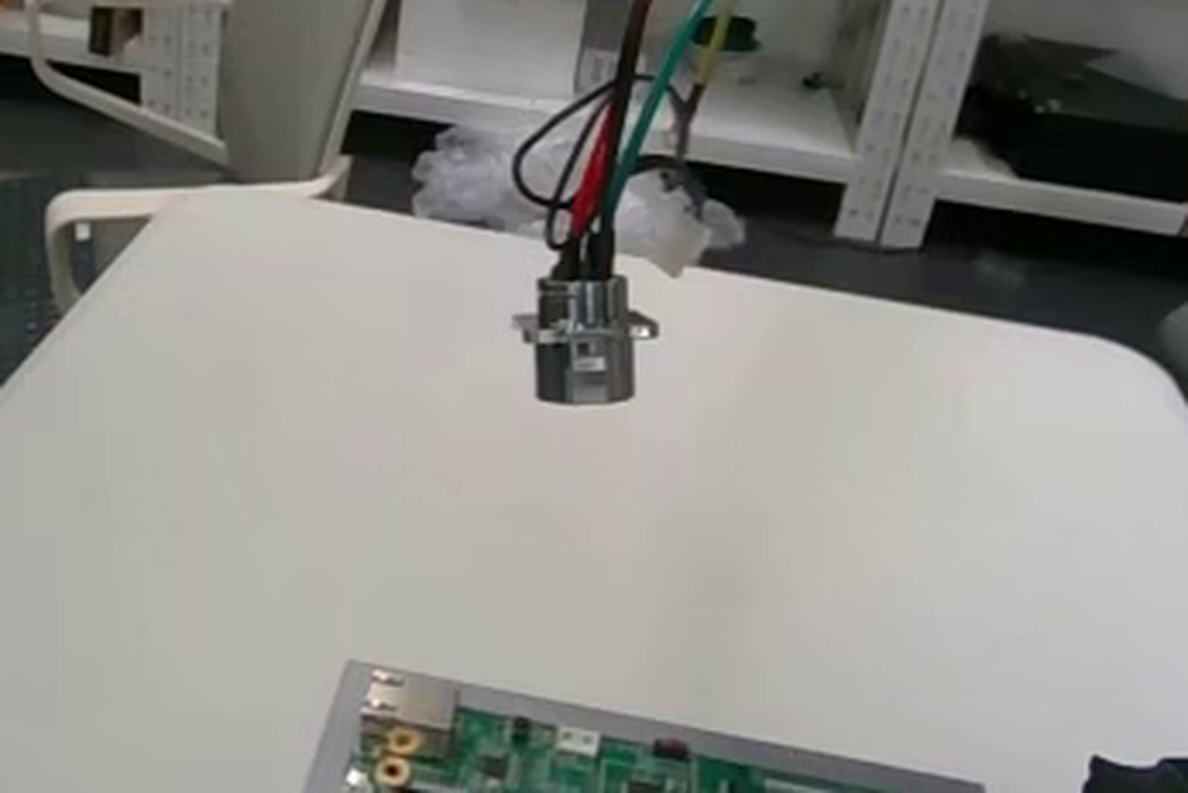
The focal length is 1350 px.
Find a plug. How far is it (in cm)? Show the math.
Pixel: (585, 341)
Edges: (584, 281), (590, 404)
Size in the image = √((590 − 584)² + (404 − 281)²) = 123 px
Physical size ≈ 2.9 cm
Depth = focal length × physical size ÷ size in the image = 1350 × 2.9 ÷ 123 = 31.8 cm
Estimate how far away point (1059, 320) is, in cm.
277.0
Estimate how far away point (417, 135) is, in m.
3.134
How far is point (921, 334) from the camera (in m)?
0.966
